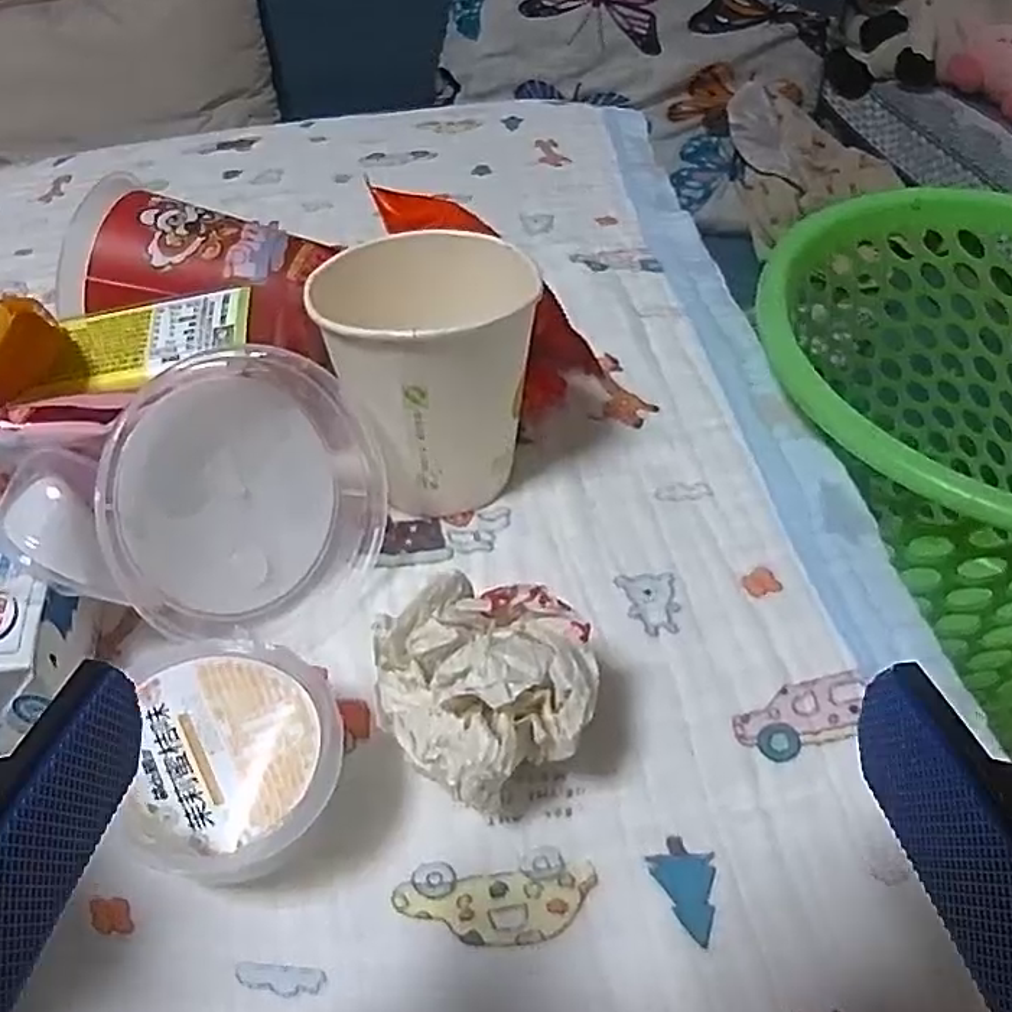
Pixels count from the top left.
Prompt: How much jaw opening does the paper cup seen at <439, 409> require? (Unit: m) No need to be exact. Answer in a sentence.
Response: The estimated width of the paper cup seen at <439, 409> is 0.06 m.

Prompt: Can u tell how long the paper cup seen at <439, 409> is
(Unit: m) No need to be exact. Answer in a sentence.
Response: Taking its longest dimension, the paper cup seen at <439, 409> measures about 0.10 m.

